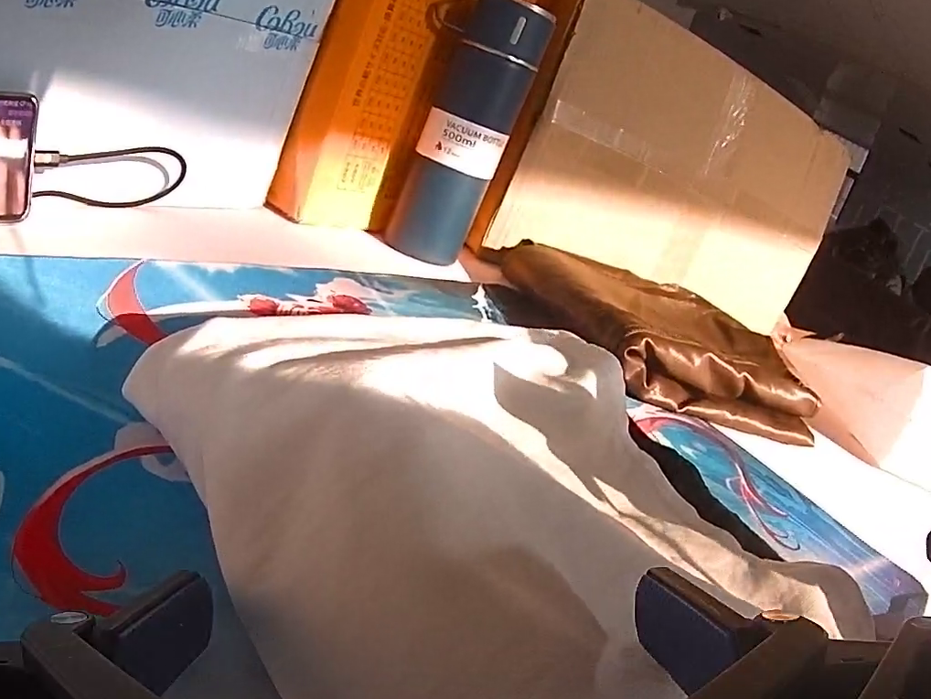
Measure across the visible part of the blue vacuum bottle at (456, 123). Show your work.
True size ≈ 6.5 cm
Edge pixels: (428, 112), (506, 144)
Size in the image = sqrt((506 - 428)^2 + (144 - 112)^2) = 84 px
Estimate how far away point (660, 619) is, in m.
0.117
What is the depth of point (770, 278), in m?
0.723
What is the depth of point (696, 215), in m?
0.646
